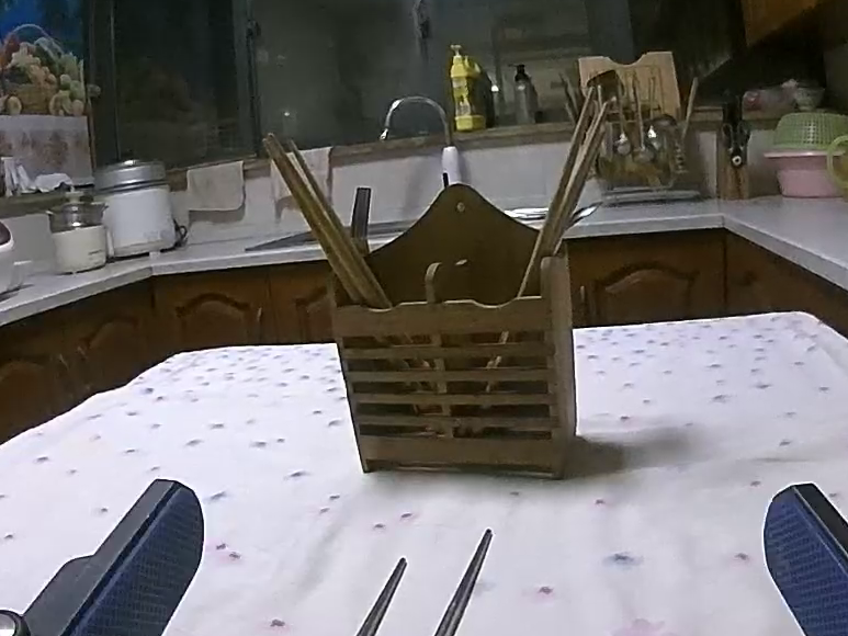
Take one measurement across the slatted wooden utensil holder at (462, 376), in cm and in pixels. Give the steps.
Physical size ≈ 19.1 cm
Edge pixels: (454, 186), (454, 468)
Apparent size = 468 − 186 = 282 px
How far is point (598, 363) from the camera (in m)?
0.638
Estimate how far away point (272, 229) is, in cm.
213.7
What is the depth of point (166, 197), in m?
1.965
